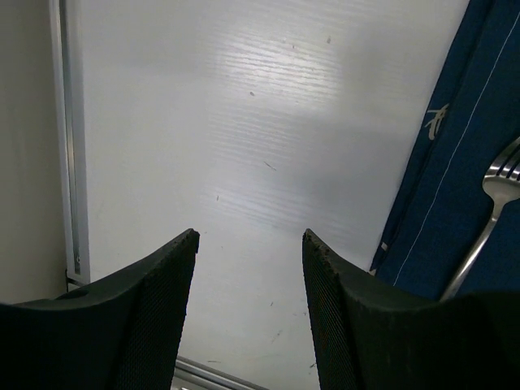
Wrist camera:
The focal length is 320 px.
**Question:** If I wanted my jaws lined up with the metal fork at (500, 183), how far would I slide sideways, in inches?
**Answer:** 6.6 inches right

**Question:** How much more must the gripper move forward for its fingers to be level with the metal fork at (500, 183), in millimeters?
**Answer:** 63 millimeters

